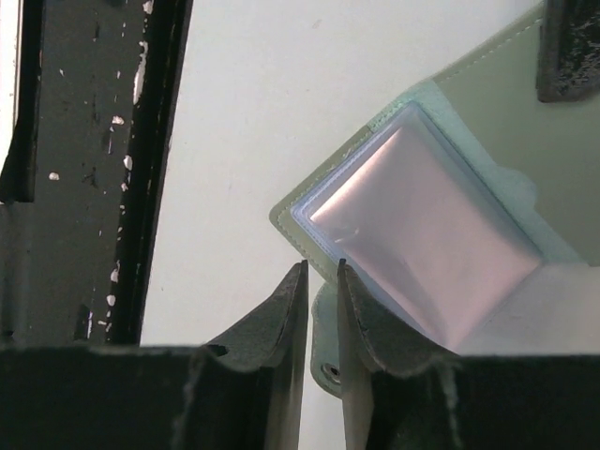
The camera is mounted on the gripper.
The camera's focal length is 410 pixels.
(1) I need to know: is the spot at (592,245) over 0.1 m from the camera? (yes/no)
Solution: Yes
(2) How far does the spot at (169,196) lie from the point of view of this shot? I need it in m.
Solution: 0.184 m
(3) Compute the depth of the spot at (318,196) in camera coordinates. I need it in m.
Solution: 0.171 m
(4) How far does the camera sit from the spot at (298,159)? I need it in m.
Solution: 0.176 m
(5) Which is further off, the spot at (256,273) or the spot at (577,41)?
Solution: The spot at (256,273)
